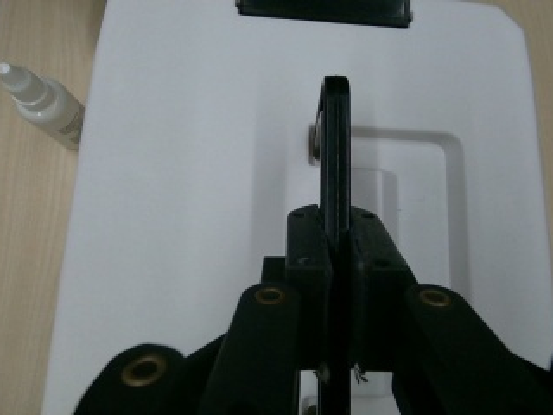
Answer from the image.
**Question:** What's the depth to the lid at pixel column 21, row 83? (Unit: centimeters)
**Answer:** 21.3cm

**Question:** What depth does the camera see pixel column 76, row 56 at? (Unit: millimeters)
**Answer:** 291mm

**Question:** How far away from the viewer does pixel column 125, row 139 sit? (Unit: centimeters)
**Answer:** 14.4cm

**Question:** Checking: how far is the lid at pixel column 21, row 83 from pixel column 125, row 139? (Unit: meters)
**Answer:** 0.117m

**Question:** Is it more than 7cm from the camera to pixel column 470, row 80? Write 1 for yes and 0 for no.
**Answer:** 1

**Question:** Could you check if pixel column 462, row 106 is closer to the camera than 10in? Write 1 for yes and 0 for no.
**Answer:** 1

